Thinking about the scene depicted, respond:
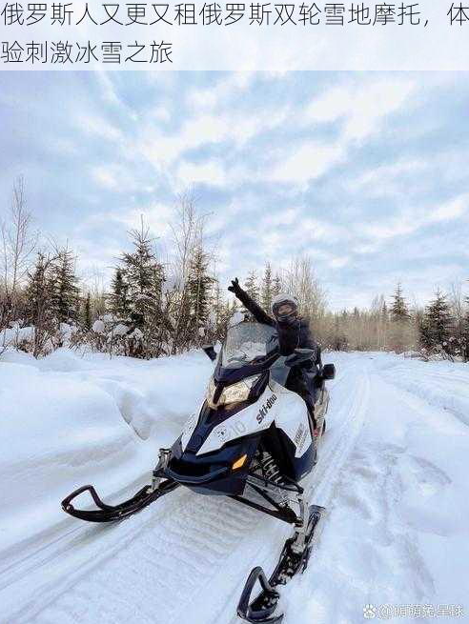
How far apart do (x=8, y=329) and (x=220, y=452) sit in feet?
17.8

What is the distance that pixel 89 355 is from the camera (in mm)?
7287

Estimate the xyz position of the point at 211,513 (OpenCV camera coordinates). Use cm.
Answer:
(-15, 133, 227)

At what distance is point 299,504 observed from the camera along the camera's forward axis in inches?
79.7

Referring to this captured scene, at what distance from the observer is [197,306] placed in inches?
414

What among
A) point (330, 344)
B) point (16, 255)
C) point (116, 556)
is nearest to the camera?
point (116, 556)

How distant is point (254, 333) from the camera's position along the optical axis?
2.65m

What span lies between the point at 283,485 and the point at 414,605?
2.77ft

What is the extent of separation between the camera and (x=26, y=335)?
6.32 metres

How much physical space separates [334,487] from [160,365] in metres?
4.69

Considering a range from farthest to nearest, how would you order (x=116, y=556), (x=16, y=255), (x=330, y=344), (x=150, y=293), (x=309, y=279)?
(x=330, y=344)
(x=309, y=279)
(x=16, y=255)
(x=150, y=293)
(x=116, y=556)

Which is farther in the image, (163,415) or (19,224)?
(19,224)

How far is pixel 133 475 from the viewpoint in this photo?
270cm

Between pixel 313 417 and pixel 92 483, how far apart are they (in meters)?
1.79

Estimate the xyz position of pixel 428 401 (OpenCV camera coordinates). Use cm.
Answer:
(348, 161, 618)

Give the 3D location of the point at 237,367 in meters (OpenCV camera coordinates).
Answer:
(0.02, 0.36, 2.27)

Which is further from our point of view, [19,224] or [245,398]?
[19,224]

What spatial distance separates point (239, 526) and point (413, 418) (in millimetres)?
3583

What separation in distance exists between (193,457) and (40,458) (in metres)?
1.13

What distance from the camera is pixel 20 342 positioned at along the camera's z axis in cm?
626

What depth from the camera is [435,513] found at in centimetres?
211

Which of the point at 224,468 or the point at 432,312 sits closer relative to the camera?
the point at 224,468

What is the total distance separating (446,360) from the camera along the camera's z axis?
18.7 metres
